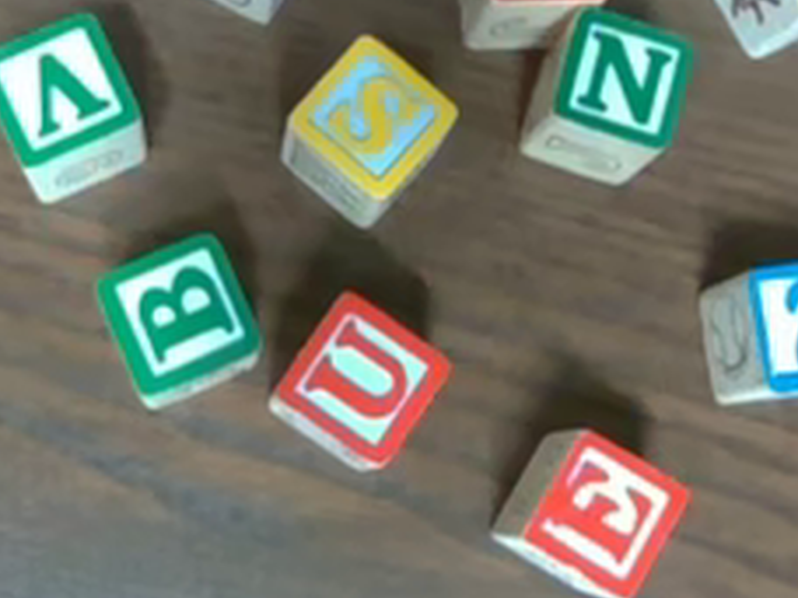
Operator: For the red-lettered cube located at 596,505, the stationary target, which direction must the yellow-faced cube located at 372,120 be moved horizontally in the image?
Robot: Right
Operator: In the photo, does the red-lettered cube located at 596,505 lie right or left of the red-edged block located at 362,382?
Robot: Right
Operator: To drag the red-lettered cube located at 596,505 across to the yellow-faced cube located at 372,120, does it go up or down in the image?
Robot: Up
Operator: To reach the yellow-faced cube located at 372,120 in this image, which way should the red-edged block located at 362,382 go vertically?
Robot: Up
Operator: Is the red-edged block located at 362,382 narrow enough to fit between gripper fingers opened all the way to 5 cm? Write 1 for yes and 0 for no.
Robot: 1
